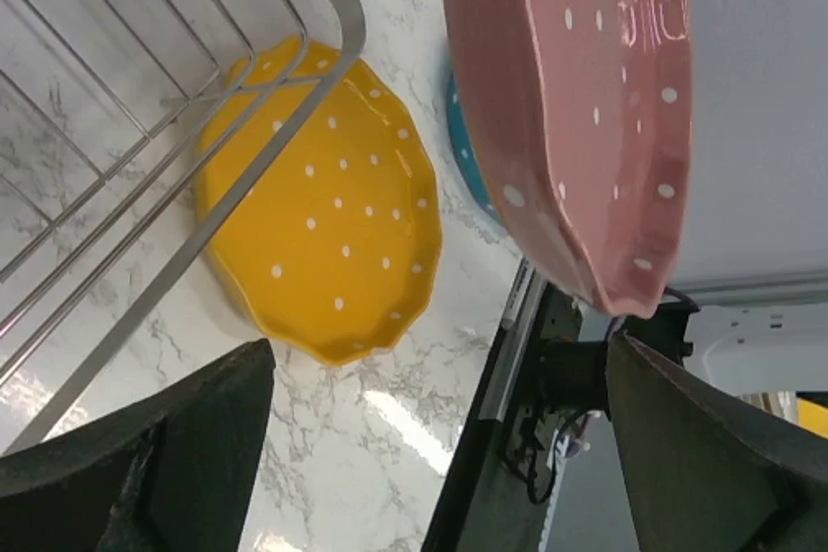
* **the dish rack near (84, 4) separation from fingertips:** 10.4 inches
